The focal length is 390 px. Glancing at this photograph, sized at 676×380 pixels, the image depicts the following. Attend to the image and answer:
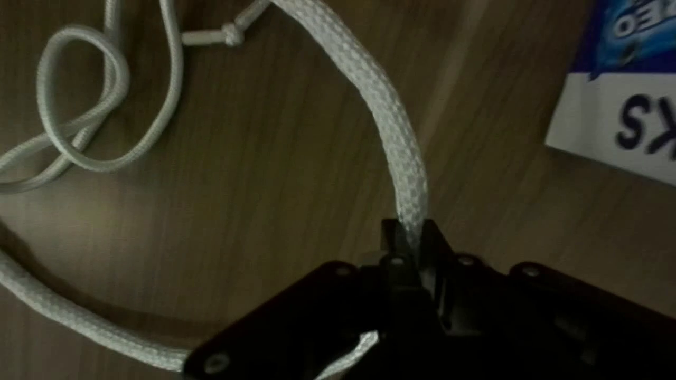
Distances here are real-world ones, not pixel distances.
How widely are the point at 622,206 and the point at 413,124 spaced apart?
0.15m

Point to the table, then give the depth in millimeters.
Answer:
(253, 173), 235 millimeters

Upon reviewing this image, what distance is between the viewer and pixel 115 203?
23.7 cm

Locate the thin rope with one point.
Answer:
[175,68]

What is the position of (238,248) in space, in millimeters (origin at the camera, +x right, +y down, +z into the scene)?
(-66, 37, 252)

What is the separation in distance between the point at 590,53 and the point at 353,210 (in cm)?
15.6

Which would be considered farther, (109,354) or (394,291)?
(109,354)

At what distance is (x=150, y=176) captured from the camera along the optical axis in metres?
0.23

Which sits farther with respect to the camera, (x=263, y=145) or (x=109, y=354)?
(x=109, y=354)

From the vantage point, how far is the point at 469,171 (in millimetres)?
242

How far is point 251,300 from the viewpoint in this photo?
0.27 meters

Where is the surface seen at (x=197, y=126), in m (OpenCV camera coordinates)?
(-0.082, -0.038, 0.223)

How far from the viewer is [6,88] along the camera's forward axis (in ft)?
0.70

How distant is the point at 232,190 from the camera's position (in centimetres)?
23.8

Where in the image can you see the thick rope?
(393, 124)

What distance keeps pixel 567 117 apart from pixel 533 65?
35 mm

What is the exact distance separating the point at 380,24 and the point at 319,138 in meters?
0.07

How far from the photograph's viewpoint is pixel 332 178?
239 mm

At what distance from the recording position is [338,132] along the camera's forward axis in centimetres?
22.9

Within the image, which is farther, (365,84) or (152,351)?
(152,351)
